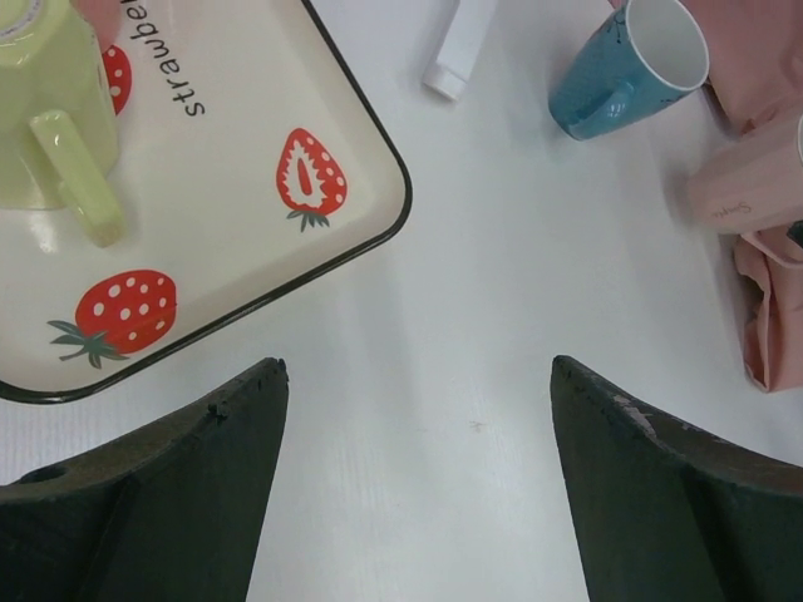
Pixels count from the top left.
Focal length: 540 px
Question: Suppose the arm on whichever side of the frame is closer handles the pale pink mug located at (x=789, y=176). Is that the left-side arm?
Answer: no

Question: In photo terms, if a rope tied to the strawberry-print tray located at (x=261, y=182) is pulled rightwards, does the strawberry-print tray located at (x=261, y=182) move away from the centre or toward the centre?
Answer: toward the centre

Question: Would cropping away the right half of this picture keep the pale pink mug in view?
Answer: no

